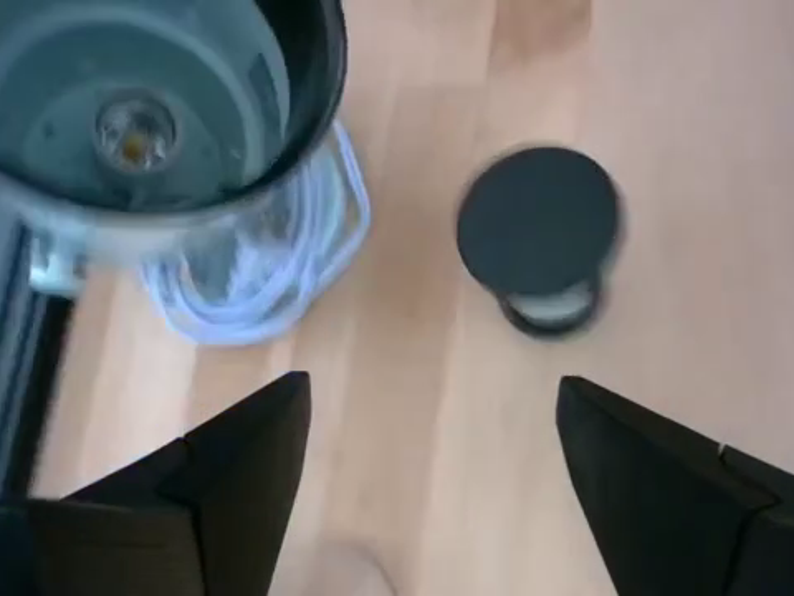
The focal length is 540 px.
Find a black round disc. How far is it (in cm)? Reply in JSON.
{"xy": [540, 206], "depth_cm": 15.1}
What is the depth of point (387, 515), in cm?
24.6
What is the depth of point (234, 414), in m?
0.08
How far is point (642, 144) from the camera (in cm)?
24.0
